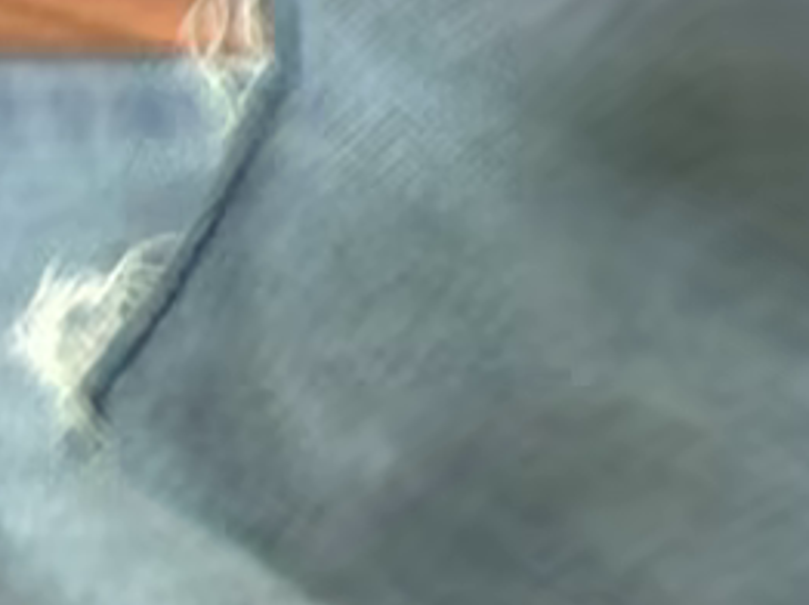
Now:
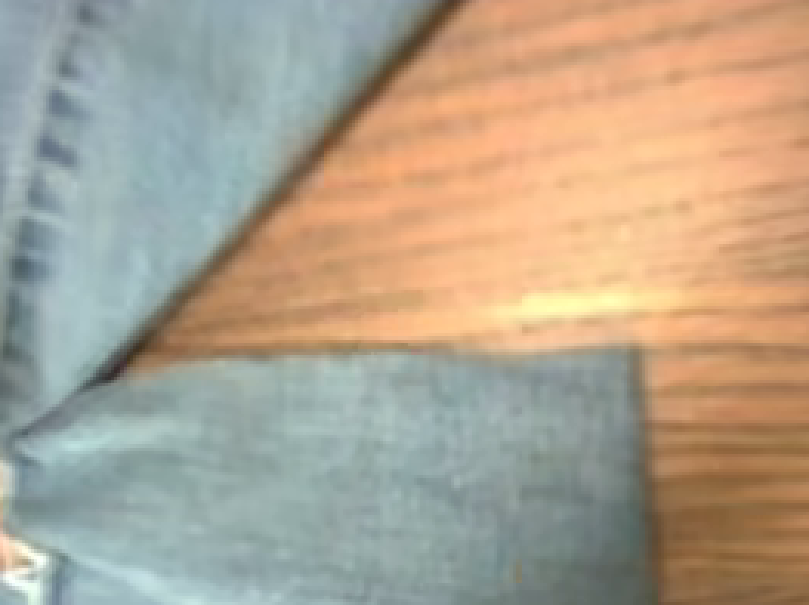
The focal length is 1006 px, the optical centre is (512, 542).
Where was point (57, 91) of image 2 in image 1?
out of view
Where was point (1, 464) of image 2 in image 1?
out of view
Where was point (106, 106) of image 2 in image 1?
out of view
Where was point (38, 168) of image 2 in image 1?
out of view
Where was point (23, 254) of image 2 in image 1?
out of view
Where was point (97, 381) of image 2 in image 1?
out of view
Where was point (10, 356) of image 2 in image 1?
out of view
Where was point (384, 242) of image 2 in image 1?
out of view
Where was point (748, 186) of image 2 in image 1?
out of view
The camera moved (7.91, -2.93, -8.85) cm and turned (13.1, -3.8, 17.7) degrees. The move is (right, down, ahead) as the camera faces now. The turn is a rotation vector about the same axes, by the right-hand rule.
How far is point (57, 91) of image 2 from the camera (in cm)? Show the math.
Same point in image 1: out of view, so can't triangulate
Estimated depth ≈ 23.7 cm
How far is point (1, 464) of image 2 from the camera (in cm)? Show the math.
Same point in image 1: out of view, so can't triangulate
Estimated depth ≈ 25.4 cm
